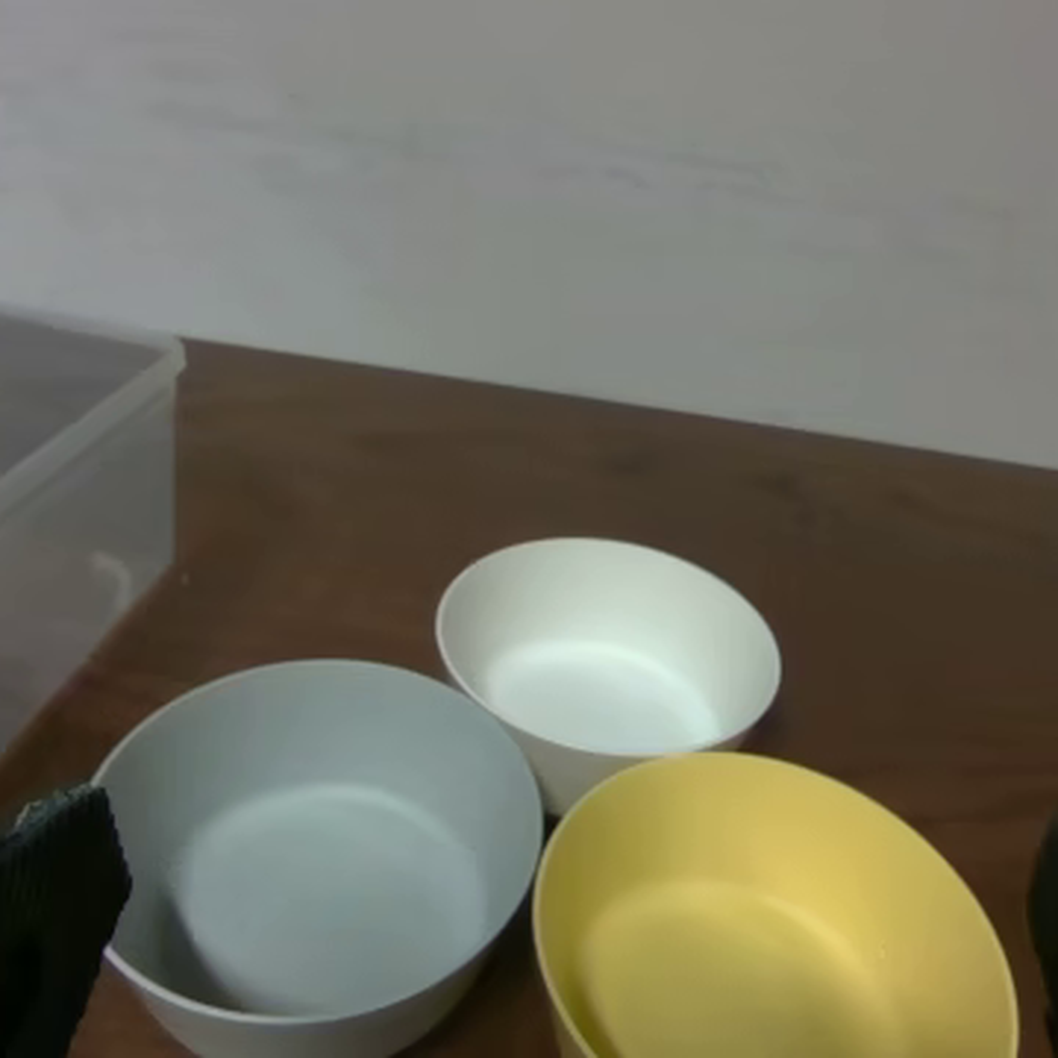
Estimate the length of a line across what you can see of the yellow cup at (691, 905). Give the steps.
Physical size ≈ 11.8 cm
Edges: (536, 905), (977, 905)
Size in the image = 977 − 536 = 441 px
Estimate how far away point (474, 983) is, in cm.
26.6
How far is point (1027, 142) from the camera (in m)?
0.514
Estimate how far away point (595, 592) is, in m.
0.386
